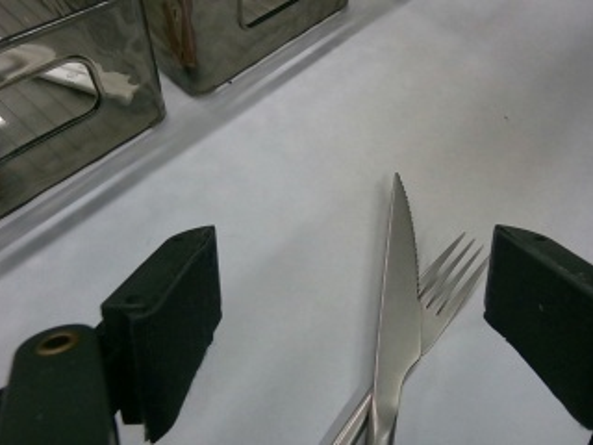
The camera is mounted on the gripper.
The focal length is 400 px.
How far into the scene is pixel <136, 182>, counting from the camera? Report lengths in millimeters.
Pixel <136, 182> sits about 209mm away.
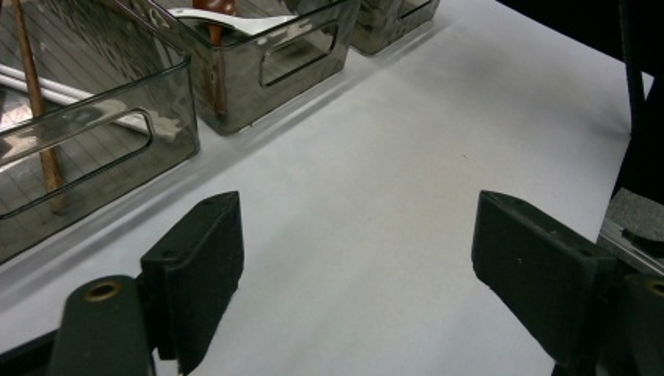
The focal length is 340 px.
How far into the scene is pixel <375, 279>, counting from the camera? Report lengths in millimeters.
Pixel <375, 279> sits about 215mm away.
